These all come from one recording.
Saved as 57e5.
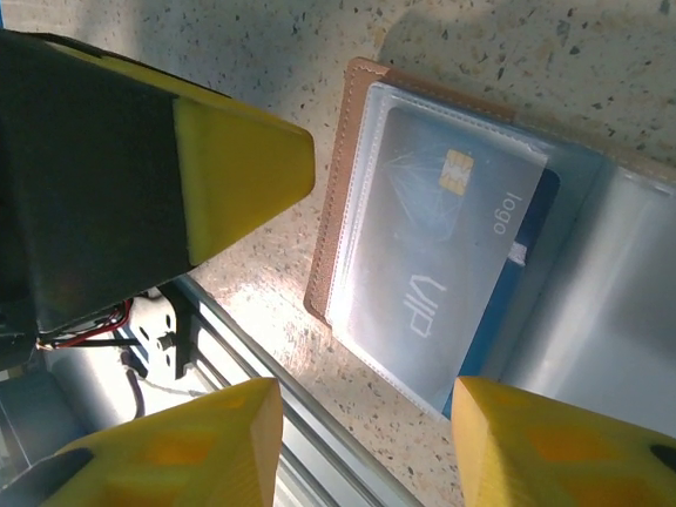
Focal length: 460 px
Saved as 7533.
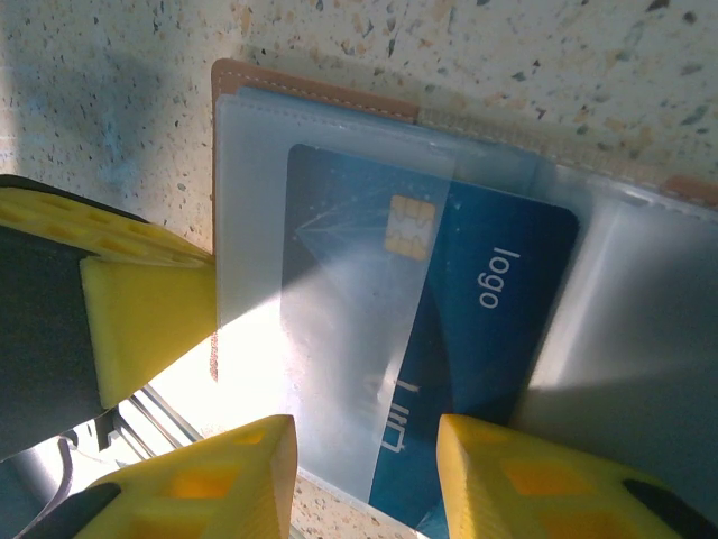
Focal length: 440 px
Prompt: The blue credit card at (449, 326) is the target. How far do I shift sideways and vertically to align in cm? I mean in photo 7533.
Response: Right: 1.5 centimetres; up: 2.7 centimetres.

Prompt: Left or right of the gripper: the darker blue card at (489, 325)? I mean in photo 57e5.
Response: Right.

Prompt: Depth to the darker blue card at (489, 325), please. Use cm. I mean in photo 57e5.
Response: 12.8 centimetres.

